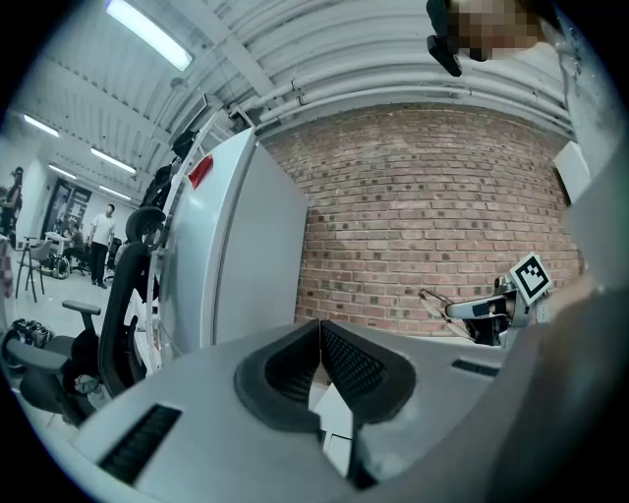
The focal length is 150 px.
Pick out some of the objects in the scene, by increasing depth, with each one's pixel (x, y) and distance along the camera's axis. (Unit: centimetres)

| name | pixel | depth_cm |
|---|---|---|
| white cabinet | [230, 268] | 42.8 |
| red object | [200, 172] | 49.0 |

